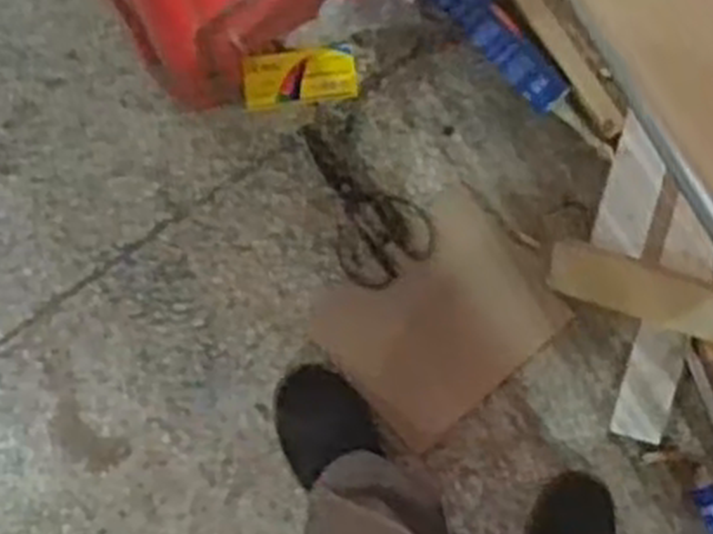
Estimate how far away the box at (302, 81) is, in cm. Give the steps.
Endpoints: (242, 83), (360, 70)
Actual span ≈ 13.6 cm
Apparent span = sqrt((360 - 242)^2 + (83 - 70)^2) = 119 px
Focal length ≈ 1060 px
Depth = focal length * actual span / apparent span = 1060 * 13.6 / 119 = 121.1 cm
